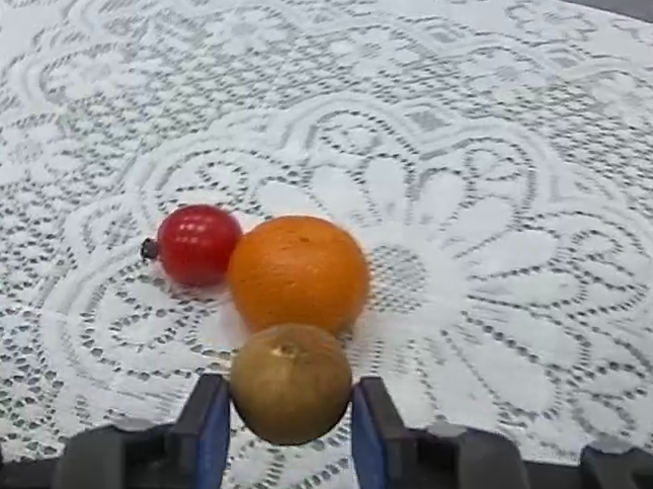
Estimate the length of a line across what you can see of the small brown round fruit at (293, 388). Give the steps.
Real span ≈ 2.4 cm
Opposite edges: (273, 328), (311, 441)
Apparent span = √((311 - 273)² + (441 - 328)²) = 119 px
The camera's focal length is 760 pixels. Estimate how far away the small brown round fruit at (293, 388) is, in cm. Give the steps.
Distance from the camera = focal length · real span / apparent span = 760 · 2.4 / 119 = 15.3 cm
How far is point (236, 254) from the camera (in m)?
0.260
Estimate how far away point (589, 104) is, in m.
0.402
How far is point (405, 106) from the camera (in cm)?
38.2
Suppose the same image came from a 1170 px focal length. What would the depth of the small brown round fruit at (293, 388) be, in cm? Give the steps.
Distance from the camera = focal length · real span / apparent span = 1170 · 2.4 / 119 = 23.6 cm
